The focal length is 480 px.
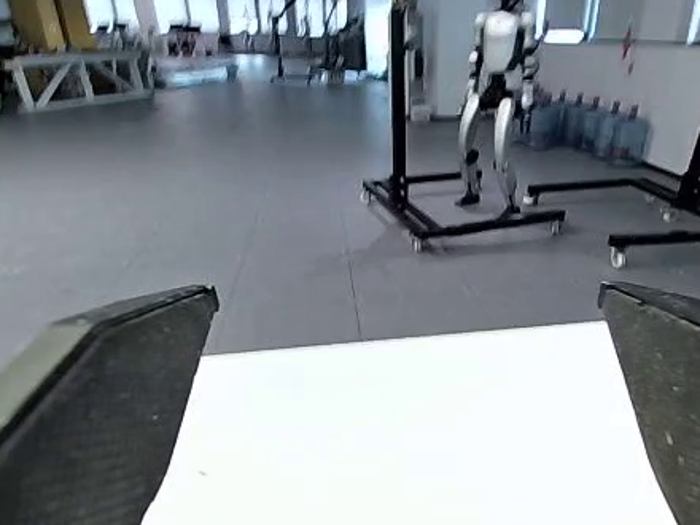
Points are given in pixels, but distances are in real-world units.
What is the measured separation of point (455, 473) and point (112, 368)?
0.279 m

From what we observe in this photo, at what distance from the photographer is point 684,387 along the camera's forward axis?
0.220 ft

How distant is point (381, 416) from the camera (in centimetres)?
35.2

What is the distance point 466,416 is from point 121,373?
1.025 feet

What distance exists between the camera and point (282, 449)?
331mm

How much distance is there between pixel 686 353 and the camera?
2.65 inches

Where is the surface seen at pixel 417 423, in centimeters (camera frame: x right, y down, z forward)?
(4.9, 11.7, 34.4)

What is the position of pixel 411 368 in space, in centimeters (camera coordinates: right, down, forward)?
(5.2, 8.9, 39.9)

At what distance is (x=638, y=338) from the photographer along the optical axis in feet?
0.265

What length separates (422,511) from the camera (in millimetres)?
282

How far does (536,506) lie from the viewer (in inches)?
10.98

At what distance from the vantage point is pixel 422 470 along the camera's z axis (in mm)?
308

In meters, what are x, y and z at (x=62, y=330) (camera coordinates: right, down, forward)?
(-0.040, 0.010, 0.072)

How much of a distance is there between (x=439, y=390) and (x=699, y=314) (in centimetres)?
32.0

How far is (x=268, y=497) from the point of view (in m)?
0.298

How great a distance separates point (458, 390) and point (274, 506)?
0.159 metres
